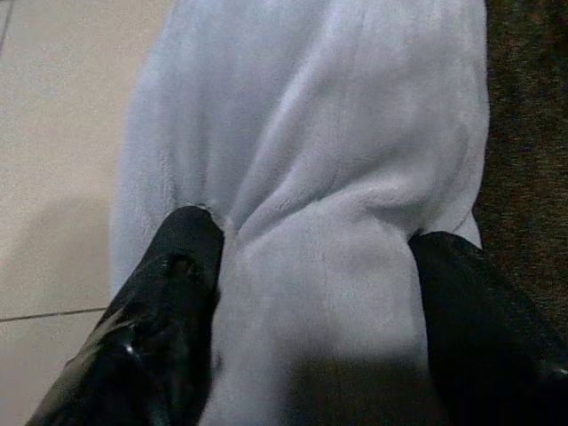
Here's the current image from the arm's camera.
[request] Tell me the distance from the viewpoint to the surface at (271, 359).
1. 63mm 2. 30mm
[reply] 1. 63mm
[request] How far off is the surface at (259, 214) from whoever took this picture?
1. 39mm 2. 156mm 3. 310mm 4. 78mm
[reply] 4. 78mm
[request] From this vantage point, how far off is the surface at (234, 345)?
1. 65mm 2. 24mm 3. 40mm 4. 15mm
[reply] 1. 65mm
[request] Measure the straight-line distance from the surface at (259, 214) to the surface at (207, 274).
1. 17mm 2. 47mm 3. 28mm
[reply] 1. 17mm
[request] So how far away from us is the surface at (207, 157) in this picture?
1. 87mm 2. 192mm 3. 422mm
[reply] 1. 87mm
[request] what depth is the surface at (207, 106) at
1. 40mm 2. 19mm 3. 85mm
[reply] 3. 85mm
